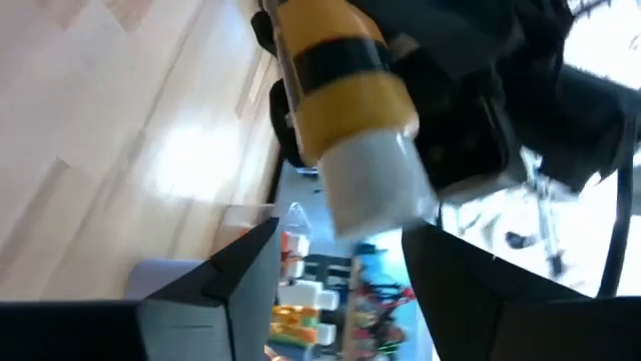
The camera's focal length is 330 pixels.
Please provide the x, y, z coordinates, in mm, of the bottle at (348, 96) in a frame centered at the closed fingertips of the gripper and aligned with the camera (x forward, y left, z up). [-28, 3, 39]
